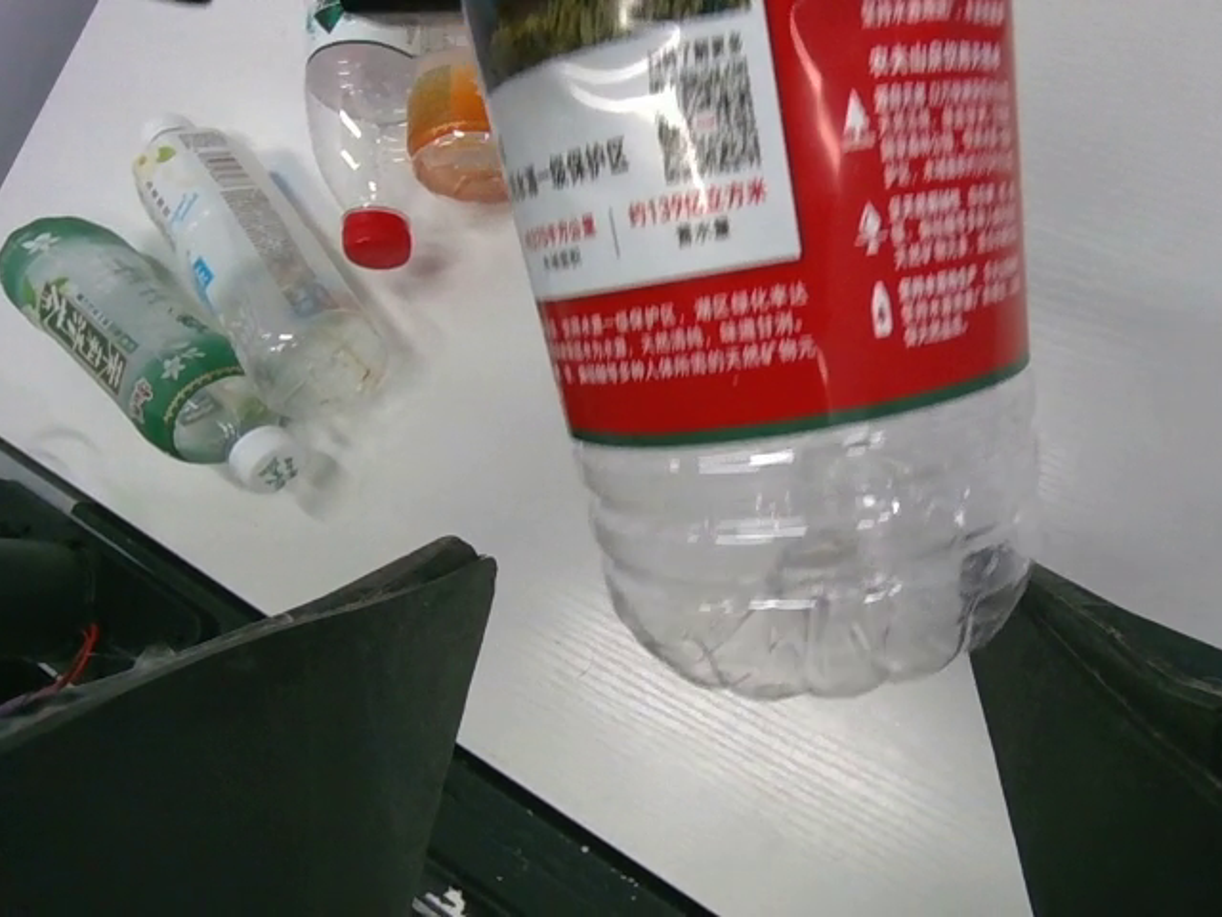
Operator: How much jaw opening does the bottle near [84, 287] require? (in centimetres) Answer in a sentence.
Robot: The real-world width of the bottle near [84, 287] is close to 5 centimetres.
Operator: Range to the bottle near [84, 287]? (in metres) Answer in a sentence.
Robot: The z-distance from the camera to the bottle near [84, 287] is 0.43 metres.
